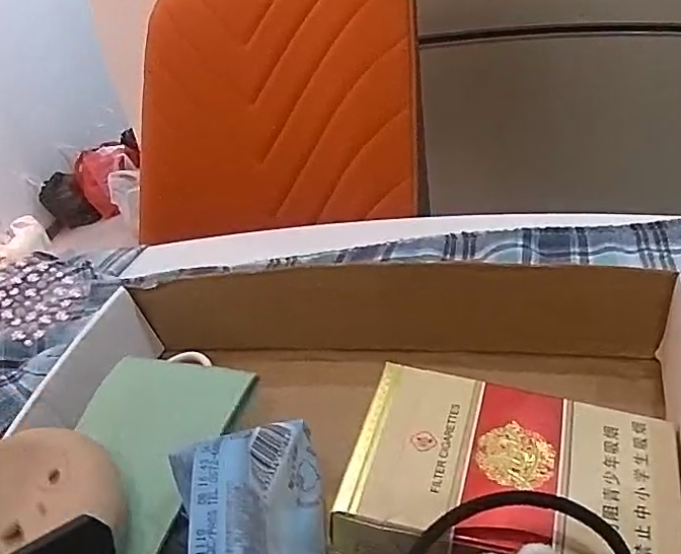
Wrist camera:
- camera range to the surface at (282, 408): 24cm
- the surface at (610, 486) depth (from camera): 14cm
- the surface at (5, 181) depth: 273cm
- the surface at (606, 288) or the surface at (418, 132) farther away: The surface at (418, 132)
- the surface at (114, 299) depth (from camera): 28cm
